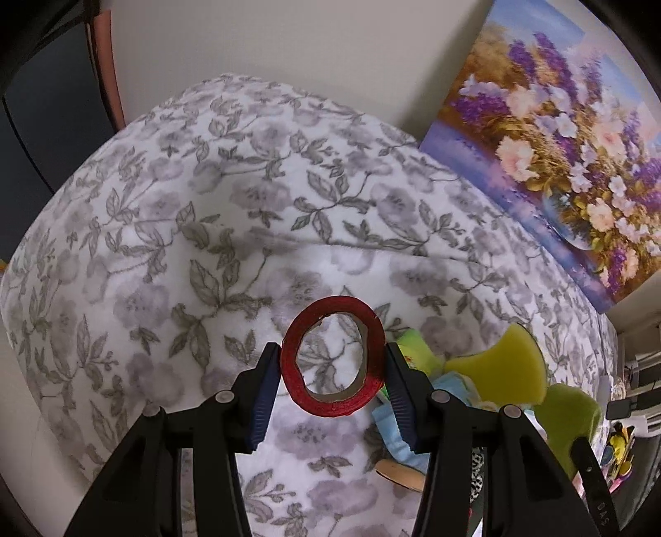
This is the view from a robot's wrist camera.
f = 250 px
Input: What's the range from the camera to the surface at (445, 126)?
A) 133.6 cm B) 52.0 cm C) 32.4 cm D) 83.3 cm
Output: C)
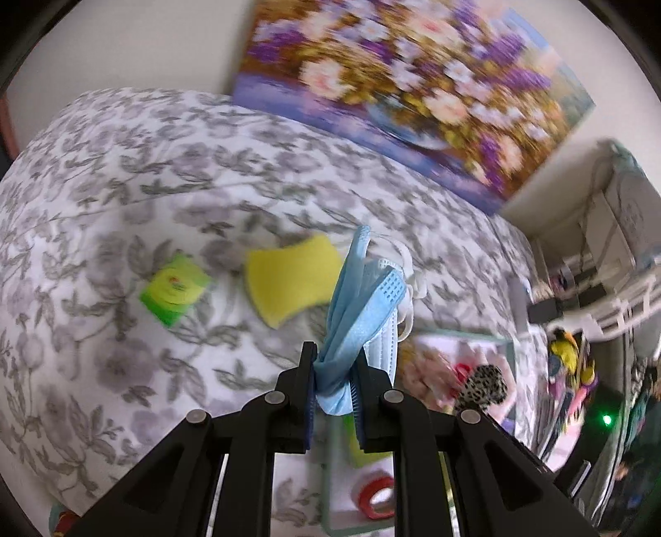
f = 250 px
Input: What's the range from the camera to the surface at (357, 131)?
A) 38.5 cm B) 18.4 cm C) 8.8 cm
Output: A)
